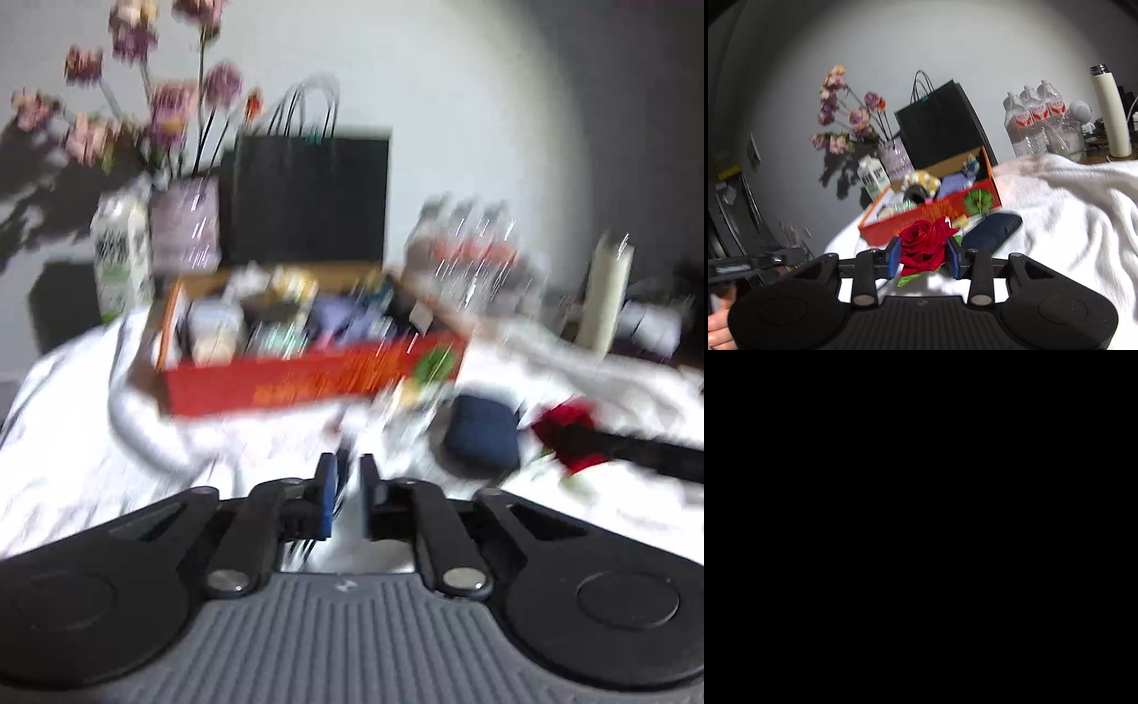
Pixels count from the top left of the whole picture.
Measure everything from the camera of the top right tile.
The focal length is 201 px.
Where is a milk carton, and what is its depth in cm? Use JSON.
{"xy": [873, 178], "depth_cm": 70.8}
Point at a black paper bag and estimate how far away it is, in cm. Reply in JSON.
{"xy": [939, 121], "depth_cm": 59.3}
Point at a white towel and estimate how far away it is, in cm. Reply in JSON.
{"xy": [1071, 215], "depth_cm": 22.2}
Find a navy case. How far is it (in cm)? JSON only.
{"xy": [990, 234], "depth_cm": 24.7}
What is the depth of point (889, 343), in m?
0.039
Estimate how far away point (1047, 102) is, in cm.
48.5
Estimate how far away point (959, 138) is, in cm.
58.3
